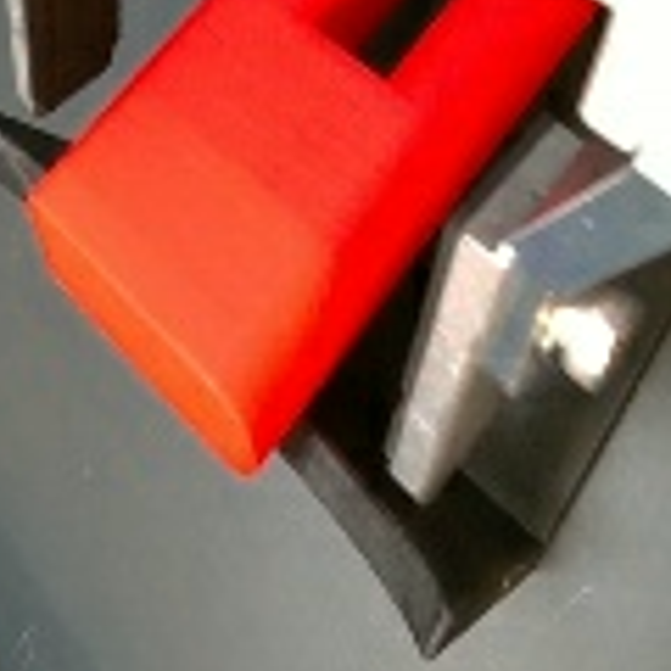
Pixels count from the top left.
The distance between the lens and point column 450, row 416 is 0.13 m.
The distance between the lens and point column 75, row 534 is 0.23 m.
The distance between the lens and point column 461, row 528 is 0.15 m.
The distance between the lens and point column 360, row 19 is 0.17 m.
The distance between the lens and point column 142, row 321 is 0.13 m.
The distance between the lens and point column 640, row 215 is 0.10 m.
